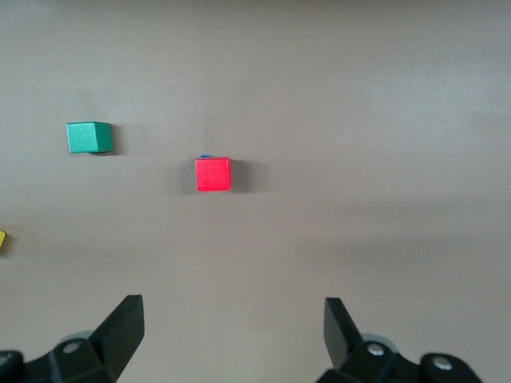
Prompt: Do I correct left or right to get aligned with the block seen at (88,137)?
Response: Left.

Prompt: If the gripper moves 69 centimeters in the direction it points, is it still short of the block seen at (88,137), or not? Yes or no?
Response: No.

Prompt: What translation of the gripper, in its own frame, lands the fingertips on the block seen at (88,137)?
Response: 26.0 centimeters left, 10.9 centimeters up, 35.0 centimeters forward.

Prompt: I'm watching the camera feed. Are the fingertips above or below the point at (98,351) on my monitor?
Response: Above.

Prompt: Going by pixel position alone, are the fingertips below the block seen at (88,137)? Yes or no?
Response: Yes.

